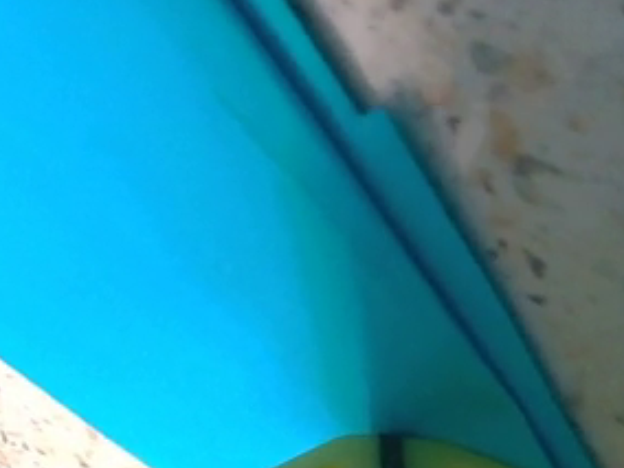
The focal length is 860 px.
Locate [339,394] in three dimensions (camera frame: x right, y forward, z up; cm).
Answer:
(0.3, 9.5, -1.7)

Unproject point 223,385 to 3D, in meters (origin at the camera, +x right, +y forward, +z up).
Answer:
(-0.011, 0.108, -0.018)

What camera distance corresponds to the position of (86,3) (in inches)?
3.48

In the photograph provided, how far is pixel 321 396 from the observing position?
0.10m

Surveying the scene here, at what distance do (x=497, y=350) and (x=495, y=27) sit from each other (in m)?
0.03

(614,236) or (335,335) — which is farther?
(335,335)

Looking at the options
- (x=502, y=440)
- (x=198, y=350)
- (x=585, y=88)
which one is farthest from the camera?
(x=198, y=350)

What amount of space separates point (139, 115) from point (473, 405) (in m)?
0.04

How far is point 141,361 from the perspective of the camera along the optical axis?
0.12 metres

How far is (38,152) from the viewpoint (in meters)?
0.11

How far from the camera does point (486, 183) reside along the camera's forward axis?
0.236 ft

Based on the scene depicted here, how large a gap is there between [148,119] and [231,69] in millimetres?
15

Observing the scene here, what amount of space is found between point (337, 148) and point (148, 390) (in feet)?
0.18

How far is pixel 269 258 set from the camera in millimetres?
91

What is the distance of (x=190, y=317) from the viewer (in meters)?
0.10

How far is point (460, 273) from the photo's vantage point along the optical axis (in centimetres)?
7.7

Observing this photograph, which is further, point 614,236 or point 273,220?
point 273,220
